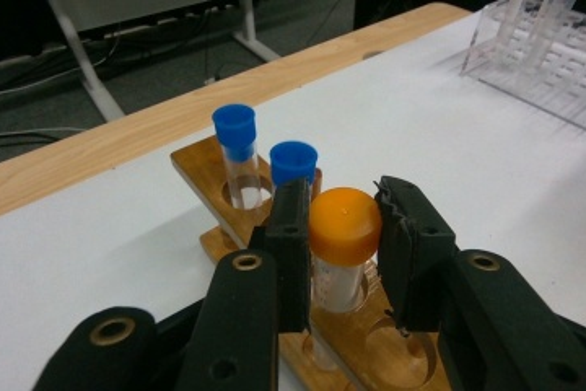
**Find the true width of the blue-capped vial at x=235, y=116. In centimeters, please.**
I'd say 1.3 centimeters.

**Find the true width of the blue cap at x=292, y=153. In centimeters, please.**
I'd say 1.3 centimeters.

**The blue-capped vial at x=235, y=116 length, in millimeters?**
My estimate is 44 millimeters.

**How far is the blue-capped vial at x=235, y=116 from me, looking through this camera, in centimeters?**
Looks like 13.6 centimeters.

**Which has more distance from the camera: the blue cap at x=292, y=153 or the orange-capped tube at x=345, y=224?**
I'd go with the blue cap.

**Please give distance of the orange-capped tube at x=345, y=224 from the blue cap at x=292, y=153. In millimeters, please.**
Close to 32 millimeters.

